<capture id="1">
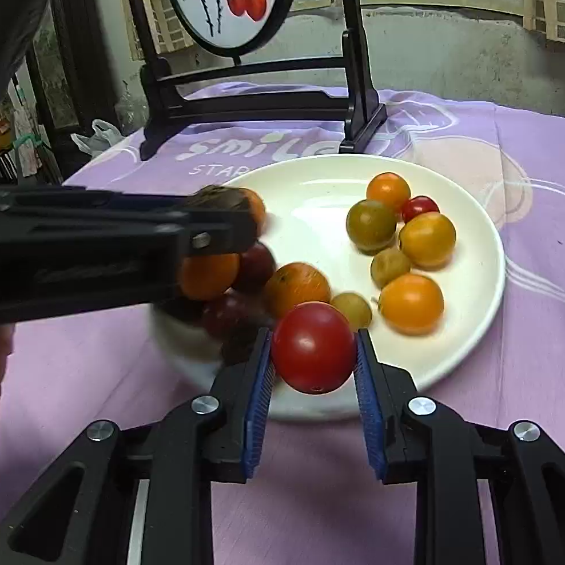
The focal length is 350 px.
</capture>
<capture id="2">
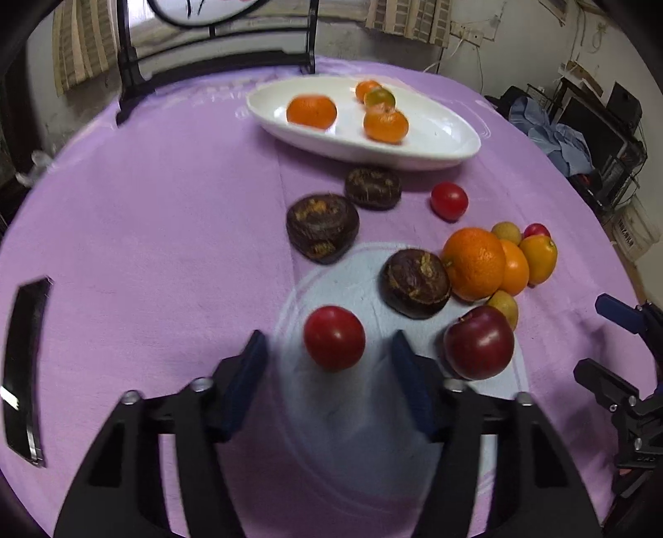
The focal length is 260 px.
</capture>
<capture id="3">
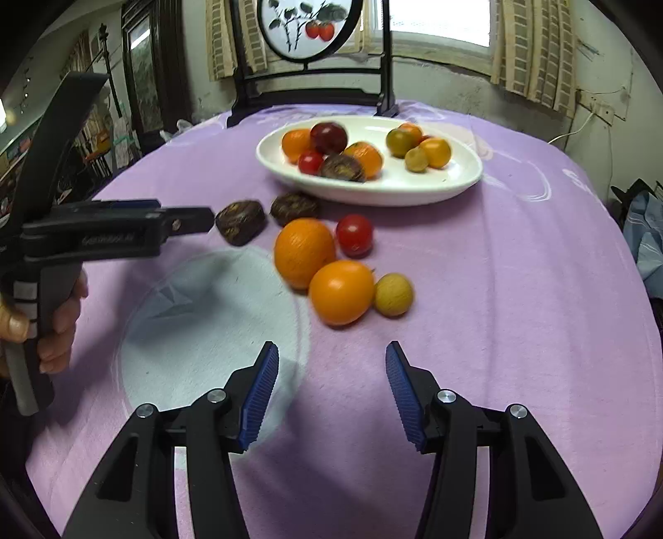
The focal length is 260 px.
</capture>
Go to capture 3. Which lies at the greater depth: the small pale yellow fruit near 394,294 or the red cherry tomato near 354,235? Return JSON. {"estimate": "red cherry tomato"}
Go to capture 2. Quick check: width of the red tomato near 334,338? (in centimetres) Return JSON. {"estimate_cm": 2.7}
